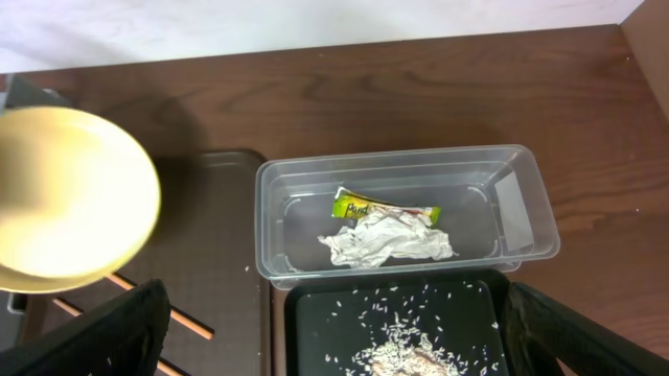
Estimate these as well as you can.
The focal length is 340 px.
From the hand's current position, the black tray near (313, 312) is to the left.
The left/right gap between the gripper fingers and the yellow-green wrapper near (382, 209) measures 6.4 centimetres right.
In the end effector frame, the vertical misalignment between the approach axis and the black tray near (313, 312) is 24.8 centimetres down.
